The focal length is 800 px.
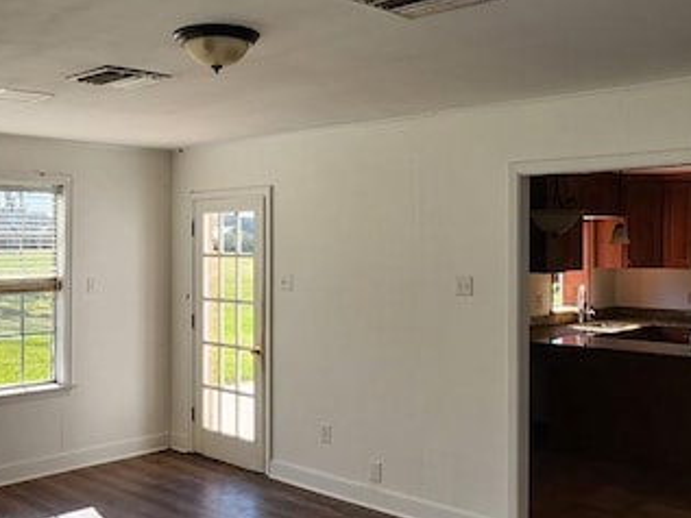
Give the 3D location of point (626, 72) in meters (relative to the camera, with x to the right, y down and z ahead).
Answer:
(1.26, -0.85, 3.75)

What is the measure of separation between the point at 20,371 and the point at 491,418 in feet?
10.9

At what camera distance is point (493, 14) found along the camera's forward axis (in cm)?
275

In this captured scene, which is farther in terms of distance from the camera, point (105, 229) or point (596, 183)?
point (596, 183)

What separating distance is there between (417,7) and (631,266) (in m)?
6.76

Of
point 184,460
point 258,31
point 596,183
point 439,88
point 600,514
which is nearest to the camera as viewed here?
point 258,31

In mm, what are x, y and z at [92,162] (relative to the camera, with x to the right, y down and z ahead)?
(-1938, -742, 5936)

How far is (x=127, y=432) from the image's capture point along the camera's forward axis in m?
6.23

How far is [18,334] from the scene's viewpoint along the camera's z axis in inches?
220

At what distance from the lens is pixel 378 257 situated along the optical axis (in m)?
5.17

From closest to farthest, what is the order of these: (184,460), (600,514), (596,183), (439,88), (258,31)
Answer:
1. (258,31)
2. (439,88)
3. (600,514)
4. (184,460)
5. (596,183)

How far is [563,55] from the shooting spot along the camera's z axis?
11.1 feet

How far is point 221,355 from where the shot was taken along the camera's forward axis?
6187 mm

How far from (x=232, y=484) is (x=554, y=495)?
2.17m

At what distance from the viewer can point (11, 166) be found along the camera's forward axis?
541 centimetres

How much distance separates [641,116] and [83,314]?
404cm

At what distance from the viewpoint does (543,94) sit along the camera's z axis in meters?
4.28

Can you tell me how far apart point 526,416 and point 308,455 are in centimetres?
166

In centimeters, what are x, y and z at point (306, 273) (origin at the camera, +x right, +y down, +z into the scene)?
(-28, 10, 558)

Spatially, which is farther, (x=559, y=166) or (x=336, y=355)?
(x=336, y=355)

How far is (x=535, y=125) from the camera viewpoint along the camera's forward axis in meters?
4.44

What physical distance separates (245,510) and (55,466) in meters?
1.65
